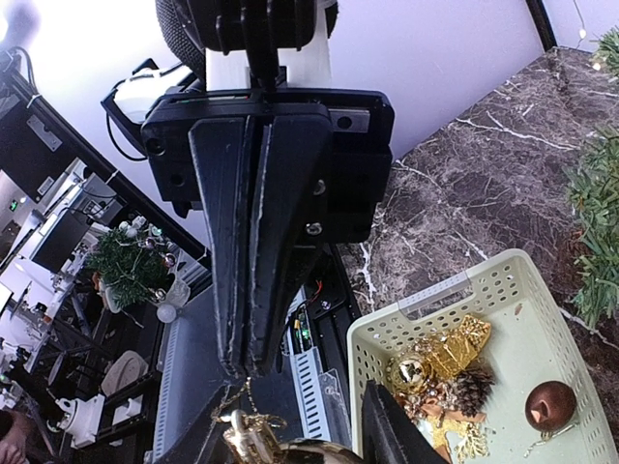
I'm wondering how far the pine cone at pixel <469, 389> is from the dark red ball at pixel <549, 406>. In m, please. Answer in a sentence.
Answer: It's about 0.085 m.
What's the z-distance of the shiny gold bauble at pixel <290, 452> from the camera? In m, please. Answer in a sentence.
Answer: Its depth is about 0.079 m.
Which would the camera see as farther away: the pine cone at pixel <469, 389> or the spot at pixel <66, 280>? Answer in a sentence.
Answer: The spot at pixel <66, 280> is farther.
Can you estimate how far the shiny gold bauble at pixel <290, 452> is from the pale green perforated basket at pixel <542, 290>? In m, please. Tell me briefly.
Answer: Roughly 0.266 m in a straight line.
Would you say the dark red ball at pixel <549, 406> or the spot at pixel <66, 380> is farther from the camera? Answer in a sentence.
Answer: The more distant is the spot at pixel <66, 380>.
